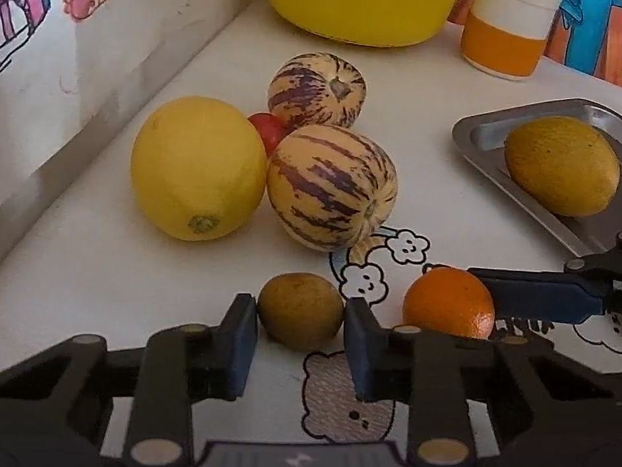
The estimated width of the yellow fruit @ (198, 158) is 0.05m.
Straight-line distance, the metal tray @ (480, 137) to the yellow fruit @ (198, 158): 0.20m.
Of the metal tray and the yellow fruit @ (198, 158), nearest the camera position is the yellow fruit.
